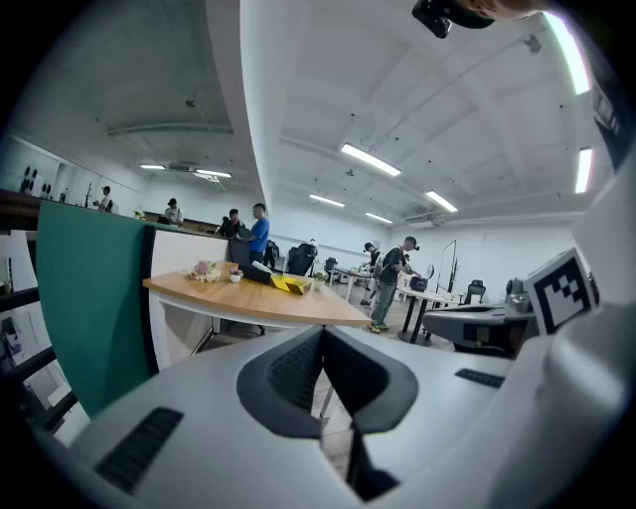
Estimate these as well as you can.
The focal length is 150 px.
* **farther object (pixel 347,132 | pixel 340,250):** pixel 340,250
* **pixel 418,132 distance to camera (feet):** 6.9
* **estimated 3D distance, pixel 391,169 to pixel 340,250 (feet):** 12.0
